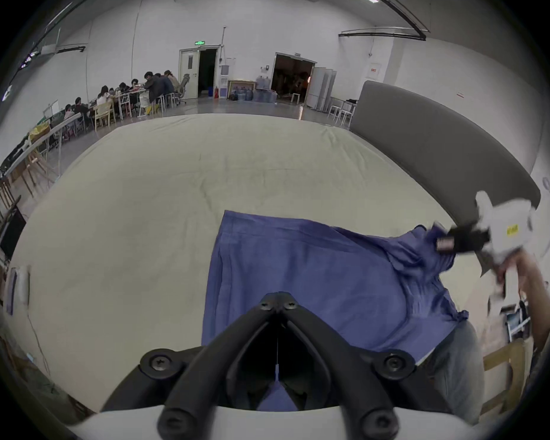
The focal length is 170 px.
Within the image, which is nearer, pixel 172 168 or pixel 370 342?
pixel 370 342

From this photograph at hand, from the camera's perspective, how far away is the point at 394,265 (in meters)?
0.306

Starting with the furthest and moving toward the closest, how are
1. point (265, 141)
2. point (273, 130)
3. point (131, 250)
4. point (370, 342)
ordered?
1. point (273, 130)
2. point (265, 141)
3. point (131, 250)
4. point (370, 342)

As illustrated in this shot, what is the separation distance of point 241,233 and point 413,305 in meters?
0.380

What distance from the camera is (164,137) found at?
612mm

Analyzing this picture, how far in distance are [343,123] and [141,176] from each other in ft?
19.087

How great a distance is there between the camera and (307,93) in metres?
5.674

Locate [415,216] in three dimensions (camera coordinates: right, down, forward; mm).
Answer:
(524, -14, 489)

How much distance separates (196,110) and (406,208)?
4.746m

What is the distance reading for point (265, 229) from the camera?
12.98 inches

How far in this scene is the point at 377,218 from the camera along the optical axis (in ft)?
1.405

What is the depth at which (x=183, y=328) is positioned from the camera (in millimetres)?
184

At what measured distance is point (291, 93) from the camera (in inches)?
237.89

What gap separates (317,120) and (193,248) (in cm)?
504.4

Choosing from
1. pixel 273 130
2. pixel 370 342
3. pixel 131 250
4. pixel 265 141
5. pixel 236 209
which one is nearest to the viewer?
pixel 370 342

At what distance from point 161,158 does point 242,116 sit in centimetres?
73.1

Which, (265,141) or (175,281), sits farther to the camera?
(265,141)

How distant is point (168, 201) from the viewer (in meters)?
0.345

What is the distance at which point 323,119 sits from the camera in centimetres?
441.8

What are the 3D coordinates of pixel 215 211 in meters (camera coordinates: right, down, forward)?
(-0.128, -0.019, 0.349)

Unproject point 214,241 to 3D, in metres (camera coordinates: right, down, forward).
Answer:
(-0.112, 0.040, 0.295)

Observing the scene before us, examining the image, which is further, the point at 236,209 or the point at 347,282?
the point at 236,209

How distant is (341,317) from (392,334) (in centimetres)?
11.4
